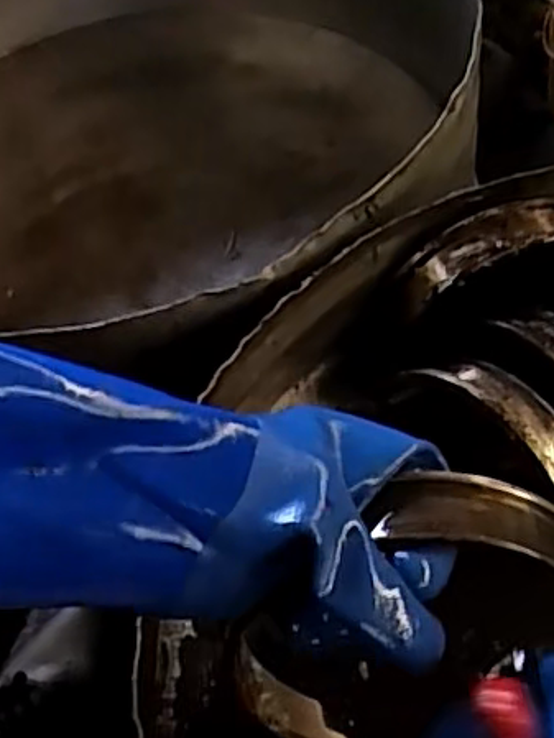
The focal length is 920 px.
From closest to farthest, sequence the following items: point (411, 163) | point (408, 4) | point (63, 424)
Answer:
point (63, 424) → point (411, 163) → point (408, 4)

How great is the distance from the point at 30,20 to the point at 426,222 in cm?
61.2

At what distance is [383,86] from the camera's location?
35.80 inches

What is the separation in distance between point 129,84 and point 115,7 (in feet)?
0.286

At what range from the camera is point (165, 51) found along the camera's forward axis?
3.273 feet

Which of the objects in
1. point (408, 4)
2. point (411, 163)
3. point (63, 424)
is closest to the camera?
point (63, 424)

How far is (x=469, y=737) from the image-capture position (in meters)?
0.324

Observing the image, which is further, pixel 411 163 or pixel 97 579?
pixel 411 163

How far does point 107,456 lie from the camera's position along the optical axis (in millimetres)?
329

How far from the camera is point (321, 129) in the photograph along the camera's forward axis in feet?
2.978

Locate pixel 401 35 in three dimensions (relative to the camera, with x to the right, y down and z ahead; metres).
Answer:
(0.127, -0.338, 0.922)

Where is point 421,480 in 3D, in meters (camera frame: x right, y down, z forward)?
(0.060, 0.046, 0.375)

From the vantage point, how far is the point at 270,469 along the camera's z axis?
34.4 cm

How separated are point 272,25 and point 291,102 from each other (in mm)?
100

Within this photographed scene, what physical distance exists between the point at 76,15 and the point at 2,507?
2.592 feet

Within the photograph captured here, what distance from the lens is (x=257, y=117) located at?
94.5cm

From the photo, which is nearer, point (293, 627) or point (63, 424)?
point (63, 424)

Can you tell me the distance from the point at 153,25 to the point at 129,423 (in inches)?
30.70

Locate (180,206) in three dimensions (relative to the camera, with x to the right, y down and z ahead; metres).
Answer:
(-0.091, -0.154, 0.882)

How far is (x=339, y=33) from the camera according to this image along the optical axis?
3.136 ft

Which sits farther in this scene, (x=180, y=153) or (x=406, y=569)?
(x=180, y=153)

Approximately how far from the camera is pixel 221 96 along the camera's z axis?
0.966 m

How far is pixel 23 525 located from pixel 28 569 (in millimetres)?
19
